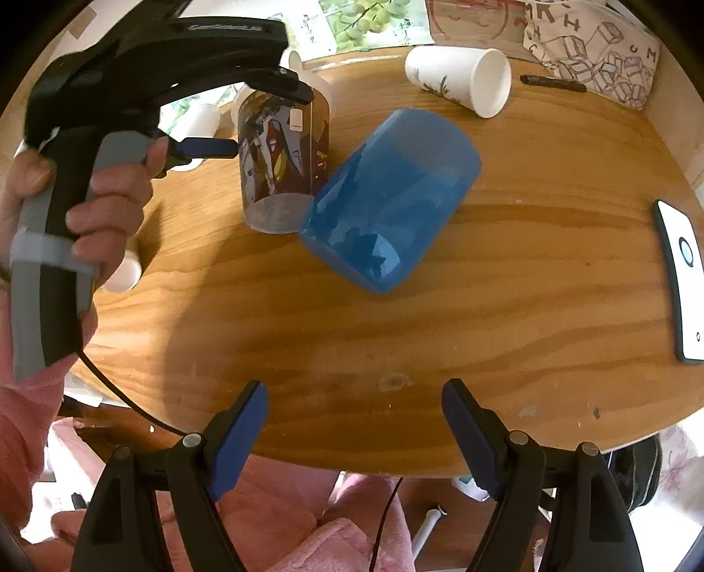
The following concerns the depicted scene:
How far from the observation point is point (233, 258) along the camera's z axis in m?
0.202

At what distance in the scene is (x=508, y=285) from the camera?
0.481ft

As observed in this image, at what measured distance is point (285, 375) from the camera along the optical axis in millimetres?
166

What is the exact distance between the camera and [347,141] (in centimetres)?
20.8

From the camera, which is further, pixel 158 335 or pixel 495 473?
pixel 158 335

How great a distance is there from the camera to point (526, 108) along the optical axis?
6.95 inches

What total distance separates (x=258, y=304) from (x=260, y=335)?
0.023m

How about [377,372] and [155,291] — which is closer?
[377,372]

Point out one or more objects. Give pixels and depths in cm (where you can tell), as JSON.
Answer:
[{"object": "phone", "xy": [682, 281]}, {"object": "blue cup", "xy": [387, 198], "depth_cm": 12.5}]

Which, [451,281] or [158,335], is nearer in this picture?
[451,281]

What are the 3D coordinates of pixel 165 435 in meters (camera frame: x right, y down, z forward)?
(-0.977, 0.641, 1.029)

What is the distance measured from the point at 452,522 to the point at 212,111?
46.63 inches

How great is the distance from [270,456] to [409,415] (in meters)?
0.096

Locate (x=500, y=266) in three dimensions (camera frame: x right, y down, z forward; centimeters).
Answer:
(9.0, -2.7, 15.0)

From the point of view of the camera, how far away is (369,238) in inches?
4.95

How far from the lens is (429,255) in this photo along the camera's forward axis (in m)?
0.163

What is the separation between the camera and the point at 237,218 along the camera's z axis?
214 millimetres

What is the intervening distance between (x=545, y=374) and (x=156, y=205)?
1.441ft
